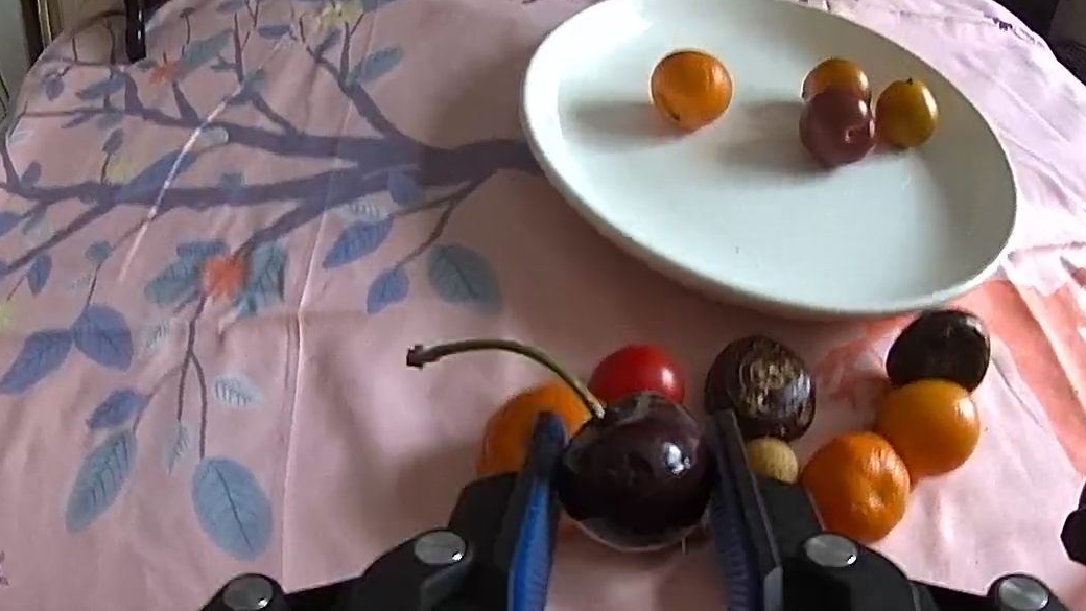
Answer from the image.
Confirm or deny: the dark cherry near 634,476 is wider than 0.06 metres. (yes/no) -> no
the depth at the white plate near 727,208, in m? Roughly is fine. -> 0.29 metres
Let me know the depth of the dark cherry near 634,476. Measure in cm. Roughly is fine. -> 10 centimetres
